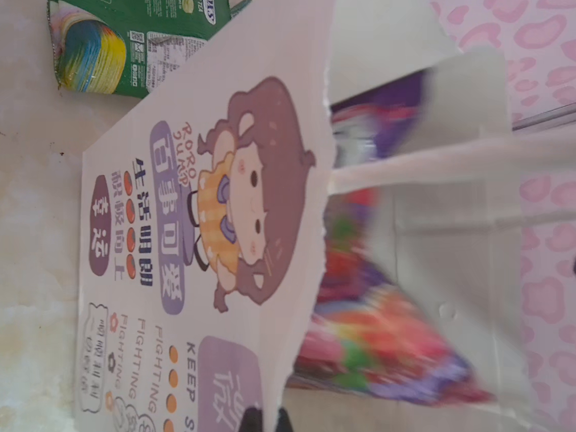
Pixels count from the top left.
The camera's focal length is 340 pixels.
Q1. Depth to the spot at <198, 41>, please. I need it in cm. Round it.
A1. Roughly 33 cm from the viewpoint.

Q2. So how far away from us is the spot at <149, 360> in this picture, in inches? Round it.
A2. Somewhere near 6 in.

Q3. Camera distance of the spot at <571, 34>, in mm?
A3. About 653 mm.

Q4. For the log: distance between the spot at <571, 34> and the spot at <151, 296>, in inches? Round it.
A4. About 32 in, straight-line.

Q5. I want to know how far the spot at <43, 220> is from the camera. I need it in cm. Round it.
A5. Estimated at 27 cm.

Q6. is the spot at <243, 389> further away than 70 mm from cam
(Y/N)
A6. Y.

